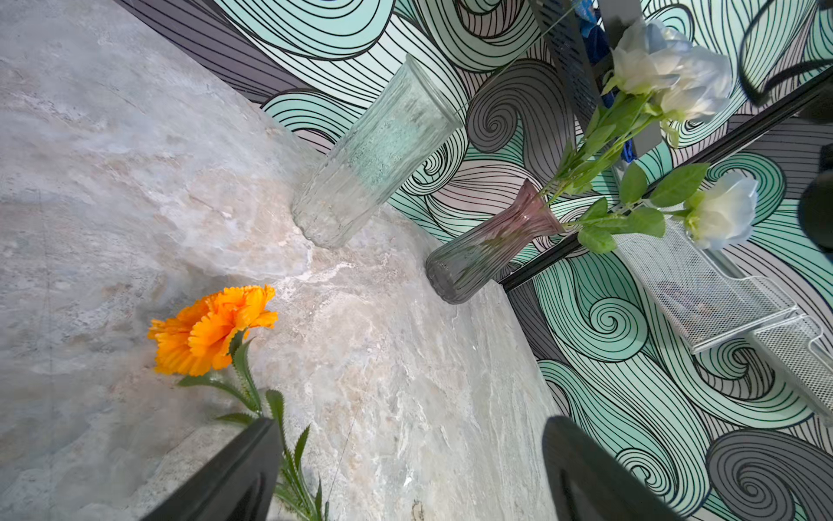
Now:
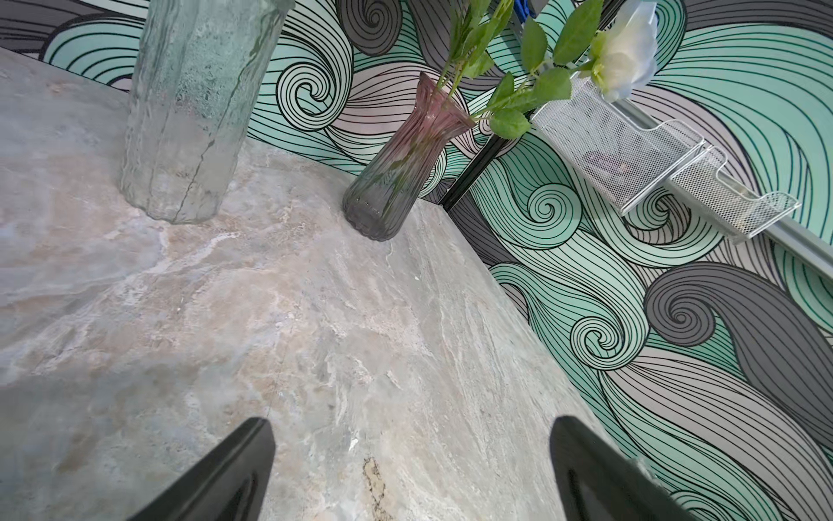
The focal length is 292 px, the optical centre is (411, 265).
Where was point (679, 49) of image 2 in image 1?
[776, 212]
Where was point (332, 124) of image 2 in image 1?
[432, 194]
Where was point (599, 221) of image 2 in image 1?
[666, 351]
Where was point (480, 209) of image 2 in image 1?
[538, 300]
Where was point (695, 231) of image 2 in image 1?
[778, 397]
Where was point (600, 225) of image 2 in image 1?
[666, 356]
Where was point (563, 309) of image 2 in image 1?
[610, 431]
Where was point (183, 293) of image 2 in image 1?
[314, 301]
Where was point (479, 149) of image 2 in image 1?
[551, 246]
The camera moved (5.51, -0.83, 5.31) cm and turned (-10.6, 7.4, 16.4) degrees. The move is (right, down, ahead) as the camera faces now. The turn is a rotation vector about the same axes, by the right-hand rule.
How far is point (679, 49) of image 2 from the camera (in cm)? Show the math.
In image 1: (776, 212)
Lens distortion: small, but non-square pixels can throw off triangulation
Depth by eye ≈ 58.1 cm
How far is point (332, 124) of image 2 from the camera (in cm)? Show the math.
In image 1: (432, 194)
Lens distortion: small, but non-square pixels can throw off triangulation
Depth by eye ≈ 53.9 cm
